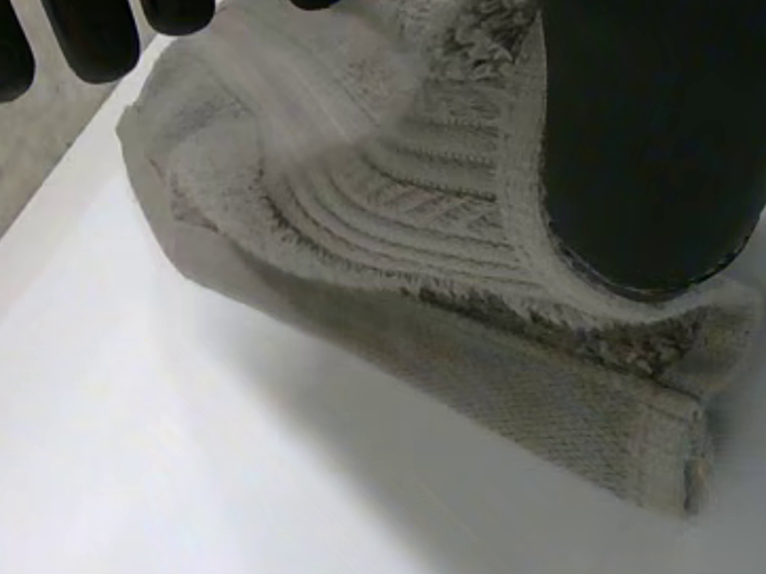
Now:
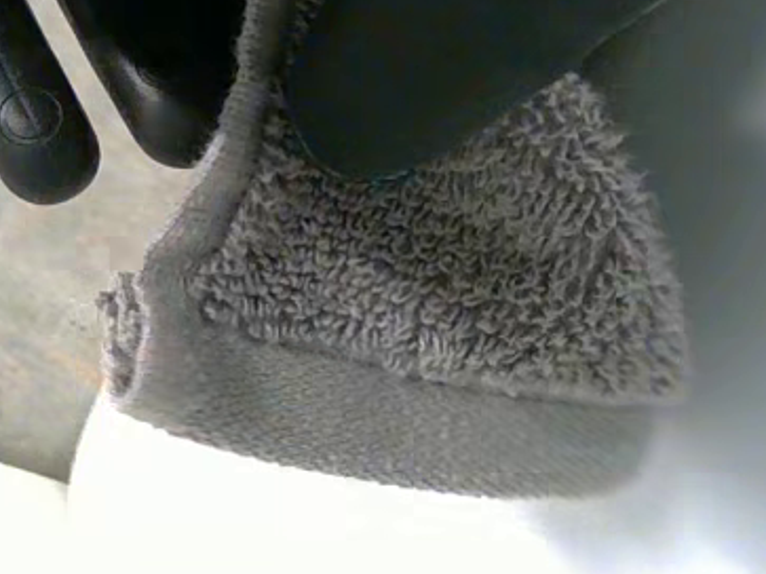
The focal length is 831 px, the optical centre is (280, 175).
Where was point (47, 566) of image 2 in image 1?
out of view
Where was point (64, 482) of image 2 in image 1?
out of view
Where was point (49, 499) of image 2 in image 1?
out of view
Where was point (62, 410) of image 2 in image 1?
out of view
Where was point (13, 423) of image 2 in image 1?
out of view
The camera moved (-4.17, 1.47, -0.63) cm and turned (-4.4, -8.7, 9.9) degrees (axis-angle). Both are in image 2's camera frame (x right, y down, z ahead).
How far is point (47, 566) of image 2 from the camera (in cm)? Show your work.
In image 1: out of view, so can't triangulate
Estimated depth ≈ 52.0 cm
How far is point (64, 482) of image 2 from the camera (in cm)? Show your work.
In image 1: out of view, so can't triangulate
Estimated depth ≈ 65.1 cm
